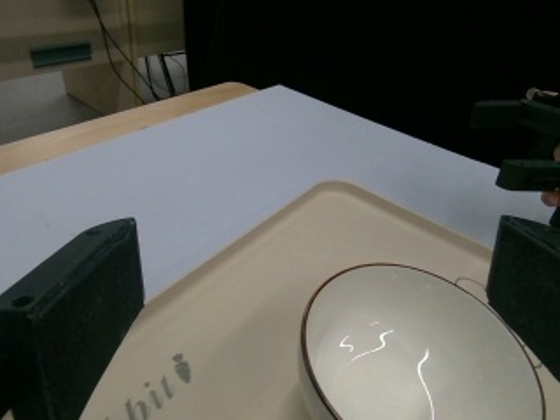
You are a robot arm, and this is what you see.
* **pixel <81, 242> distance from viewpoint:** 8.0 cm
* **pixel <457, 195> z distance from camera:** 43.5 cm
* **viewer distance to pixel <74, 375>:** 6.6 cm
